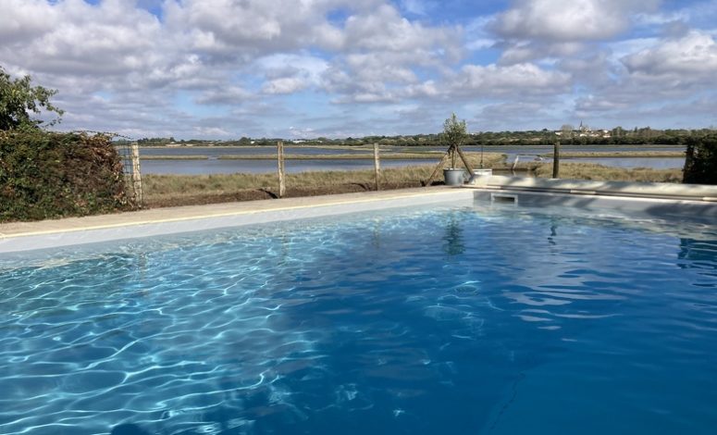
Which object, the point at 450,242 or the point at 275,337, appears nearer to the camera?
the point at 275,337

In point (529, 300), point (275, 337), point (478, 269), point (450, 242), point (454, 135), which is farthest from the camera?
point (454, 135)

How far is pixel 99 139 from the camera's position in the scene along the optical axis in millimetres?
12141

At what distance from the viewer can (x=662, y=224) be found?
38.8ft

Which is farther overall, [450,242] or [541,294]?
[450,242]

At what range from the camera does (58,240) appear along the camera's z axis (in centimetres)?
962

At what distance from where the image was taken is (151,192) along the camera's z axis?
17844mm

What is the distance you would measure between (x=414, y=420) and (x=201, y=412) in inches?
66.0

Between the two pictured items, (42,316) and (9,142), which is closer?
(42,316)

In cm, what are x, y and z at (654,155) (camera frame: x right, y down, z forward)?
(2655, -560, 4706)

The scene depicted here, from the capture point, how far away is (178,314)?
20.9 feet

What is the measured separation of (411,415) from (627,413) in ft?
5.46

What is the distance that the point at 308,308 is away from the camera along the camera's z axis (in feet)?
21.3

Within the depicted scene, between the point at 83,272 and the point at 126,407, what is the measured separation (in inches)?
186

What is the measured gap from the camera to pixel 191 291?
23.9 feet

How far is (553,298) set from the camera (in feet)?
21.9

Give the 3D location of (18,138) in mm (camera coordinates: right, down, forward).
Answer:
(-7020, -1631, 10820)

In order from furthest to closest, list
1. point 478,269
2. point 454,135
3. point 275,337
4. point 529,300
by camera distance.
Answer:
point 454,135 → point 478,269 → point 529,300 → point 275,337

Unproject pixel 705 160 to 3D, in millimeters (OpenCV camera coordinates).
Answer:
(10521, -1725, 15914)

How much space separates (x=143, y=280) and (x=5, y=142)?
17.9ft

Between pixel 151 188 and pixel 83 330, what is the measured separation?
545 inches

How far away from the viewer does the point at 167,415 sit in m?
4.14

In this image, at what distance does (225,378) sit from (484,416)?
89.1 inches
